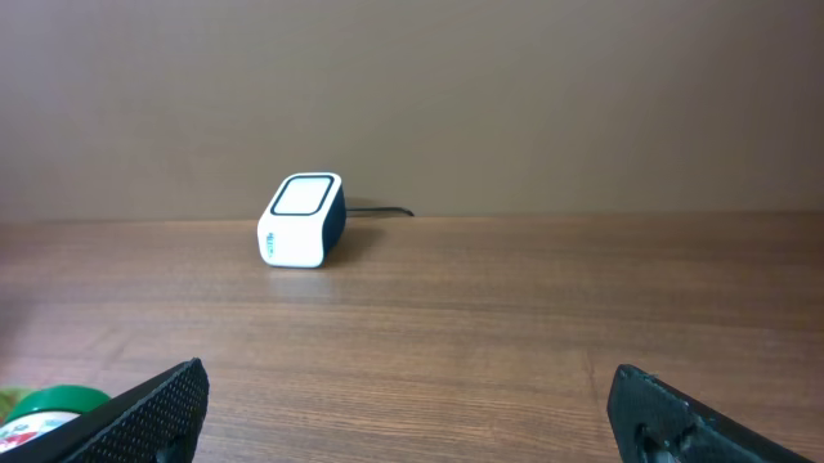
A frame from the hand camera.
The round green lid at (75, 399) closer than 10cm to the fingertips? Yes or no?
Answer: No.
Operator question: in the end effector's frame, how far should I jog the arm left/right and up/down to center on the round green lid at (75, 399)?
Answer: Left by 22.0cm / down by 14.3cm.
